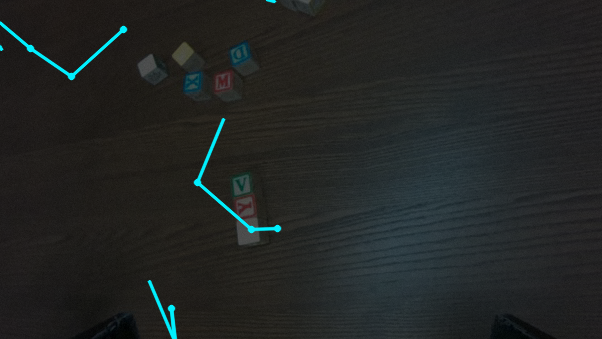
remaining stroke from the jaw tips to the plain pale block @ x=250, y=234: 32.2 centimetres.
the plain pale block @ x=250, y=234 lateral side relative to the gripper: Left.
